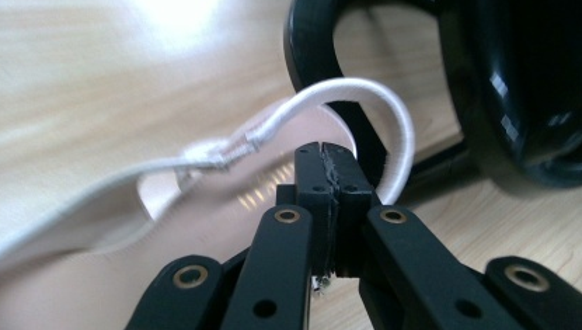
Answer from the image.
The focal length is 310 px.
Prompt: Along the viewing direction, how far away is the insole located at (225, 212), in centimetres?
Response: 16.9 cm

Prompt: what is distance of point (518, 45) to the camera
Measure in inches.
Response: 4.4 in

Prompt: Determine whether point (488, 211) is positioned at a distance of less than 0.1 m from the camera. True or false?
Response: false

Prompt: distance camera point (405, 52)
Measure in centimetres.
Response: 29.0 cm

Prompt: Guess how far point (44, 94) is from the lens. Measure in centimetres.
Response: 16.8 cm

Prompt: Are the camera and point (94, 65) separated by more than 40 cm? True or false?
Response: false

